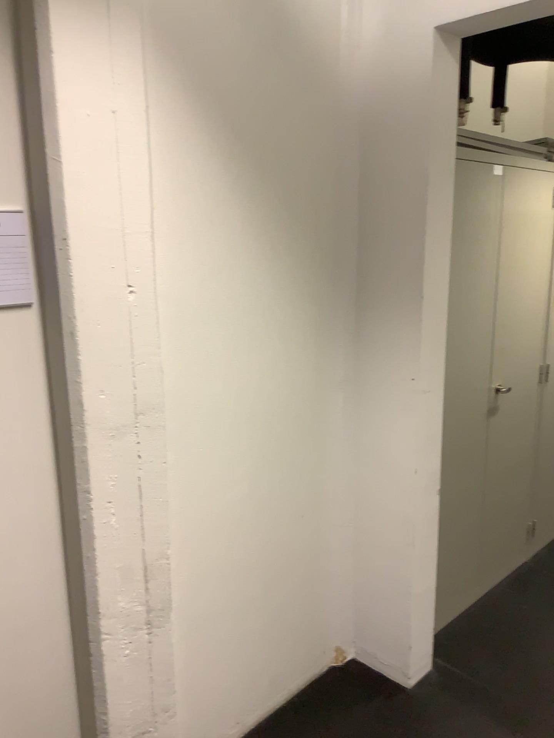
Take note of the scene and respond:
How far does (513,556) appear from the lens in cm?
303

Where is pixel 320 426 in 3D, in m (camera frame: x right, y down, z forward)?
(0.16, 0.23, 2.14)

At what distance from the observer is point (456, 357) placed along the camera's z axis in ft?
7.76

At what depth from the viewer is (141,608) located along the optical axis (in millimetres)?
1663

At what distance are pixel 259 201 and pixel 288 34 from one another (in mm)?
487

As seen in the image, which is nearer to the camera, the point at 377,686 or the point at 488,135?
the point at 377,686

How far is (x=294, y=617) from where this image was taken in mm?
2189

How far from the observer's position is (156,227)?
1.54 meters

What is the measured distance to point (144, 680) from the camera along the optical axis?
67.0 inches

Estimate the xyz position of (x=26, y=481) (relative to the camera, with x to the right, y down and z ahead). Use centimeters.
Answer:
(-61, 29, 150)

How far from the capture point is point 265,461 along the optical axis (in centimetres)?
197

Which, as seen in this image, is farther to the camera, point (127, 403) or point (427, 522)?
point (427, 522)

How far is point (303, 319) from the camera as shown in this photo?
2.00m

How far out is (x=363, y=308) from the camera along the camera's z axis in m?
2.08

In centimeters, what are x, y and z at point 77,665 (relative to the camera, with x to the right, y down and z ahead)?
(-53, 81, 164)

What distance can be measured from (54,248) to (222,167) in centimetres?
54

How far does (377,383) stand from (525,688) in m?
1.22

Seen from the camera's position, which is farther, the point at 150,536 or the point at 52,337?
the point at 150,536

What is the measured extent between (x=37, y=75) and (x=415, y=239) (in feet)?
3.77

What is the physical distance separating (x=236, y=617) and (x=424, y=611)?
712 millimetres

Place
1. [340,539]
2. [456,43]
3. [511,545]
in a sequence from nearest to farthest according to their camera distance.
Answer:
[456,43]
[340,539]
[511,545]

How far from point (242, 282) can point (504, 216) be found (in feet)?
4.29

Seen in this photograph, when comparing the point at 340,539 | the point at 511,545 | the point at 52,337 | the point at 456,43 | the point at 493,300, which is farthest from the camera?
the point at 511,545
